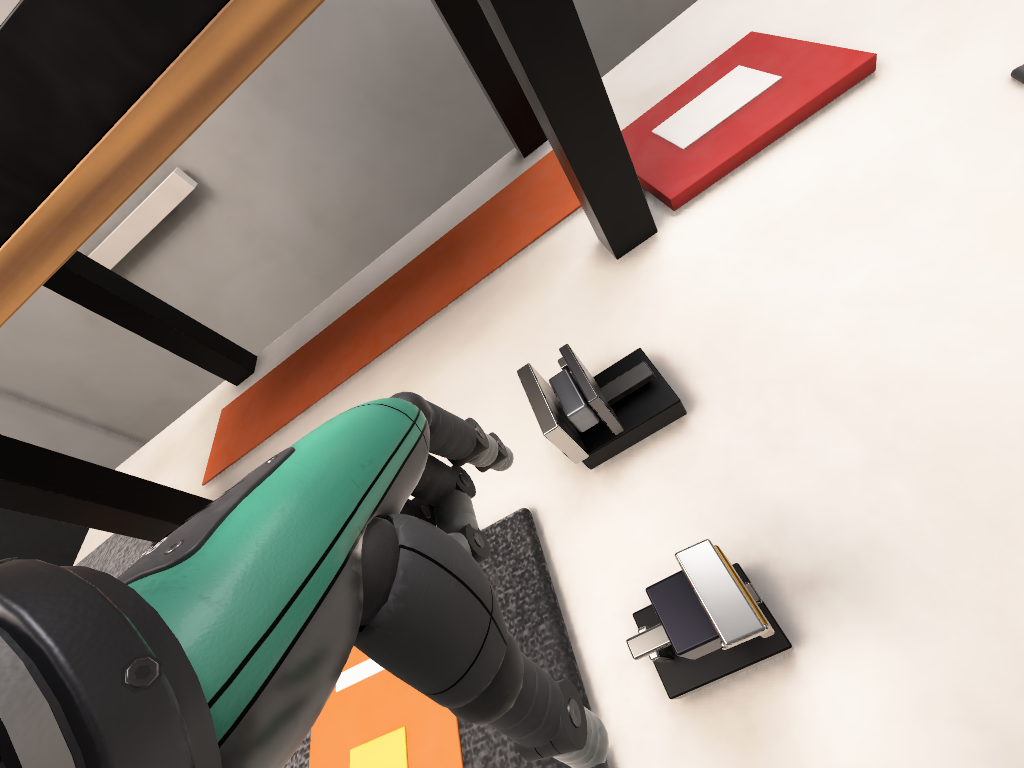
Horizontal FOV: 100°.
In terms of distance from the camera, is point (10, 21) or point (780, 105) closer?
point (10, 21)

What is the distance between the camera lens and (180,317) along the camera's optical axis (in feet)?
3.462

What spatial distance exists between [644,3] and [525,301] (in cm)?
156.1

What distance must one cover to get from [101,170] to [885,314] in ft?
2.470

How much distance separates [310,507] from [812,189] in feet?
2.171

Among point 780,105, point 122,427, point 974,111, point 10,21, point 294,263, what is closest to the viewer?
point 10,21

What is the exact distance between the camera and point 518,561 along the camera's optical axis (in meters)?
0.464

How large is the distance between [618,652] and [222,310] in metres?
2.114

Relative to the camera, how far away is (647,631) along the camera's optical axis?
31.7 centimetres

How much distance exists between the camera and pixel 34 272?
44.0 centimetres

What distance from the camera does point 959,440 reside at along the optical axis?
340mm

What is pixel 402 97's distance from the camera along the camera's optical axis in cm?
154.6

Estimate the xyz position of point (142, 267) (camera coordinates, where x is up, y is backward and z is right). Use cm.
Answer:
(45.8, -169.2, -145.2)

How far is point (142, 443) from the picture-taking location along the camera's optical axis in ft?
7.396

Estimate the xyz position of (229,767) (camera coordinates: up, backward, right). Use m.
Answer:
(-0.051, -0.058, -0.038)

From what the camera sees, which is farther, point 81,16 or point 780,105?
point 780,105

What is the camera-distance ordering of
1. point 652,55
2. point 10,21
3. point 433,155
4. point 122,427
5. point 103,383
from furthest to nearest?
point 122,427, point 103,383, point 433,155, point 652,55, point 10,21

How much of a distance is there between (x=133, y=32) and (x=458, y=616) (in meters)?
0.521

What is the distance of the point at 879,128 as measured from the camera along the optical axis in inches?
20.69

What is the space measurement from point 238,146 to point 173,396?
4.243ft

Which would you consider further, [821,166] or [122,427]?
[122,427]

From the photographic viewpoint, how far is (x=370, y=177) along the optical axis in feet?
5.559

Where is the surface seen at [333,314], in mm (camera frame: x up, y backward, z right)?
(176, -1089, -452)
